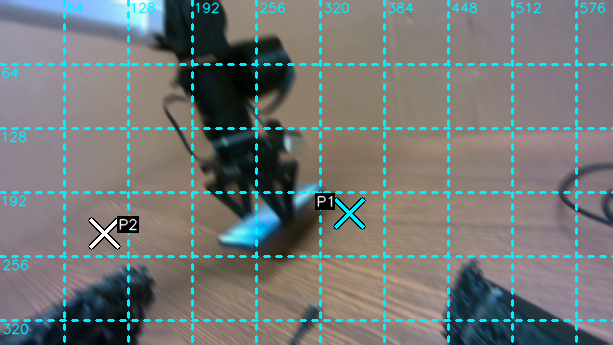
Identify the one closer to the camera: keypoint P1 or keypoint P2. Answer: keypoint P1
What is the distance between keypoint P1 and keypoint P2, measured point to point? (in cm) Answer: 54.6 cm
